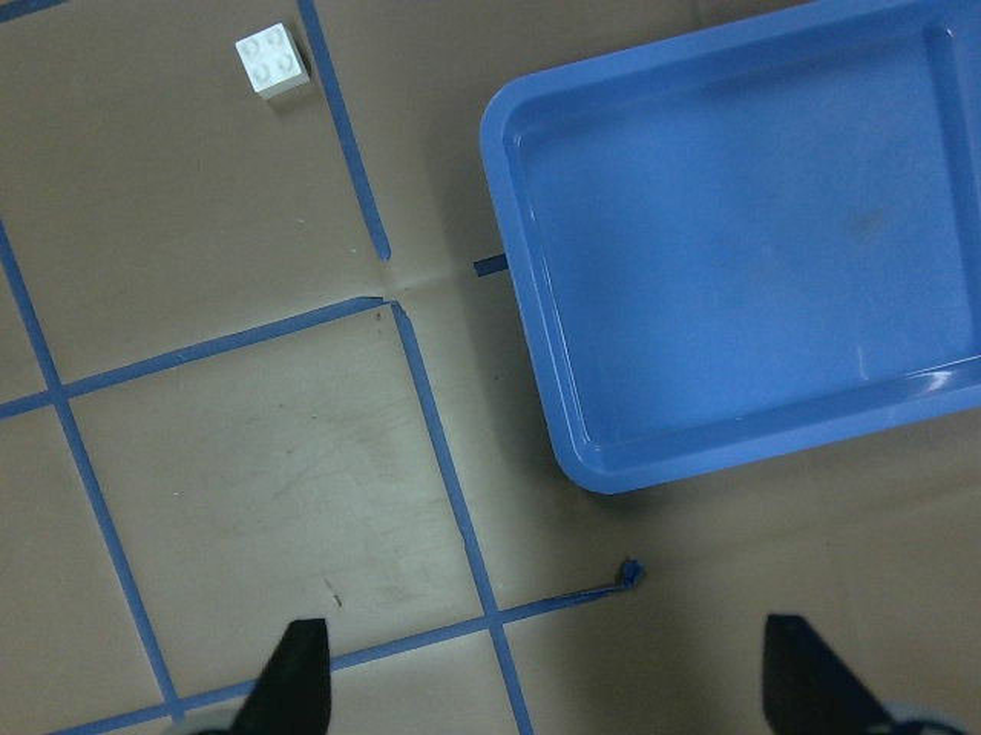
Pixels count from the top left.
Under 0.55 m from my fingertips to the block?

Yes.

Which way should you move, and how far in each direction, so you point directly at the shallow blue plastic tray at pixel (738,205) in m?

0.144 m to the right, 0.130 m up.

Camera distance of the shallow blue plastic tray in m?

0.463 m.

